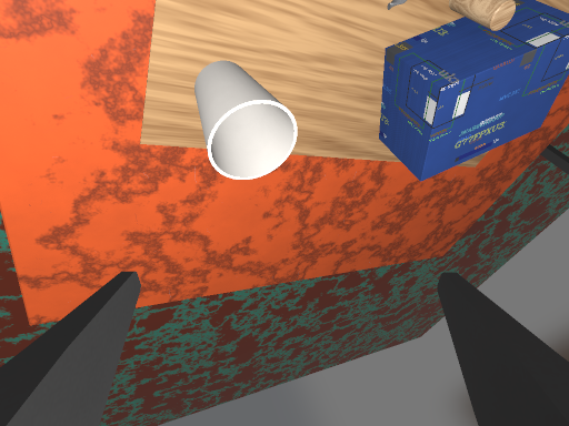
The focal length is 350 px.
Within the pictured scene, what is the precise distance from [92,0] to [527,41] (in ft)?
1.33

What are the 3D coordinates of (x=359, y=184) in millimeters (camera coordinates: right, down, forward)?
(121, -46, 563)

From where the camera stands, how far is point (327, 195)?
1.803ft

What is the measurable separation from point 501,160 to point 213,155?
637 mm

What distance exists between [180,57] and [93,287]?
1.143 ft

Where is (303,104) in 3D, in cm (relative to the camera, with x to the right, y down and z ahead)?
(2.3, -12.6, 40.4)

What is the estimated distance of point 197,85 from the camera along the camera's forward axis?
32.5 cm

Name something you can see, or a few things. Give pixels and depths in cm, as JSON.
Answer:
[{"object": "cup", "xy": [248, 128], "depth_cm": 34.9}, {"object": "box", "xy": [471, 87], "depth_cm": 34.8}, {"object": "cylinder", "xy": [486, 11], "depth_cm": 34.5}]

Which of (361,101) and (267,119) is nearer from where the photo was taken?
(267,119)

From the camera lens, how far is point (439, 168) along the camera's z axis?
0.43 m

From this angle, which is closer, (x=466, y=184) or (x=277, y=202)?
(x=277, y=202)

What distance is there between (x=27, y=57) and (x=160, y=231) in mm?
243

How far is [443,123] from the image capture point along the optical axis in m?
0.37

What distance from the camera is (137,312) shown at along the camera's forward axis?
6.908 ft

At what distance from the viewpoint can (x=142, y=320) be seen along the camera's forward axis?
2.19 metres

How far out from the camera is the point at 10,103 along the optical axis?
0.29m

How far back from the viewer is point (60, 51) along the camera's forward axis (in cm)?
27.5

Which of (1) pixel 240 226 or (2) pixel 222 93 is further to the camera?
(1) pixel 240 226
